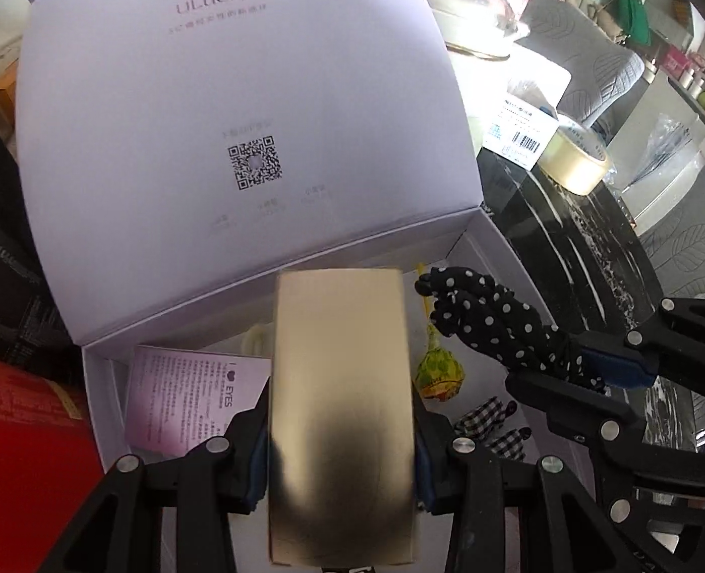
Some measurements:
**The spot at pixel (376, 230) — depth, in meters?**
0.140m.

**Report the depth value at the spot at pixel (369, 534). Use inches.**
2.6in.

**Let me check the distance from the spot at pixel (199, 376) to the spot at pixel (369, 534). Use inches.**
3.7in.

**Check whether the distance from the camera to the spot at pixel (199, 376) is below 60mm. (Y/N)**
N.

